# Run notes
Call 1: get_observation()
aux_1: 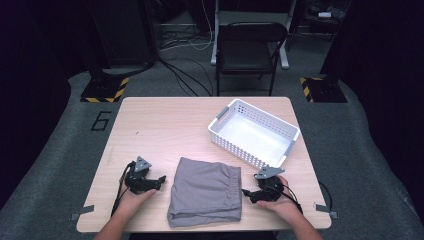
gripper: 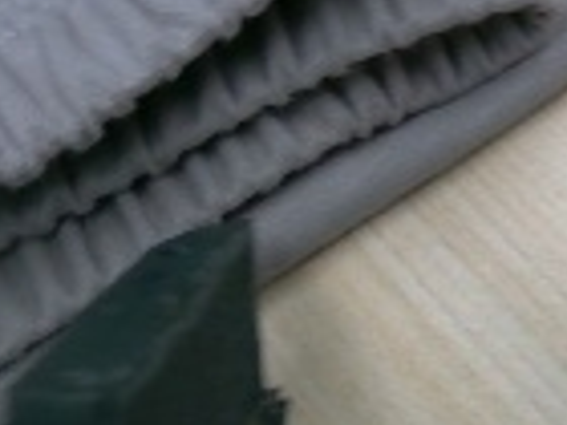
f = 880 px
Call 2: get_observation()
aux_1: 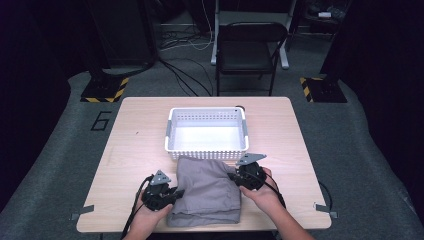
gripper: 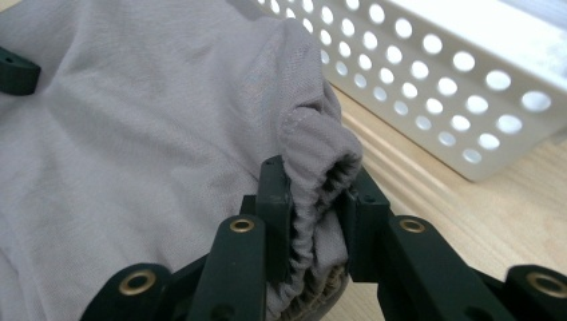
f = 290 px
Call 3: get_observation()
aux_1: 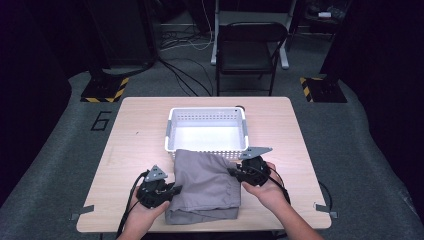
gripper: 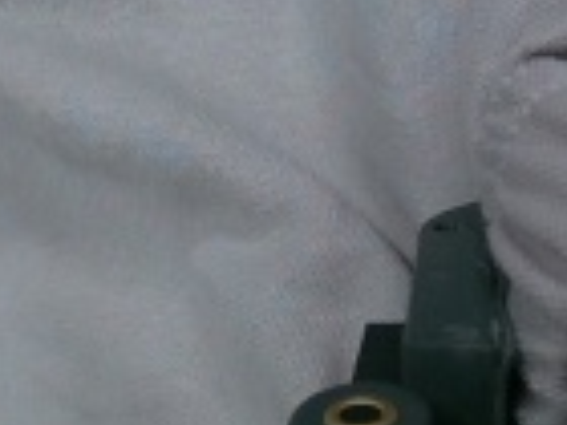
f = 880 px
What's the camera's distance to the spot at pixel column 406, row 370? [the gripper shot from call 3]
Approx. 75mm
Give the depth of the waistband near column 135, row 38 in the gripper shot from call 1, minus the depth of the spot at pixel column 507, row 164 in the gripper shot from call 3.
23mm
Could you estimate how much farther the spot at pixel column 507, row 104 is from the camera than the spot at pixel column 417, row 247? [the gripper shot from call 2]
Approx. 55mm
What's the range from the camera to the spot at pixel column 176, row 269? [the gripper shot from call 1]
Approx. 82mm
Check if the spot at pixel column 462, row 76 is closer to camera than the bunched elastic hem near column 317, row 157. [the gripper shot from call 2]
No
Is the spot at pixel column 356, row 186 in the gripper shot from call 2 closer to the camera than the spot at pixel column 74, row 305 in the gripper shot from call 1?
Yes
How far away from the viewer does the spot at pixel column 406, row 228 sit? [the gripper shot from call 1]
Approx. 115mm
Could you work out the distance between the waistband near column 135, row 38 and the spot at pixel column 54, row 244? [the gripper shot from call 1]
Approx. 28mm
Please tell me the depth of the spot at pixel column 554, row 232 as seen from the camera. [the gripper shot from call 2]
Approx. 155mm
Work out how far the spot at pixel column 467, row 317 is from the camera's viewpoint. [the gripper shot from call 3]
Approx. 77mm
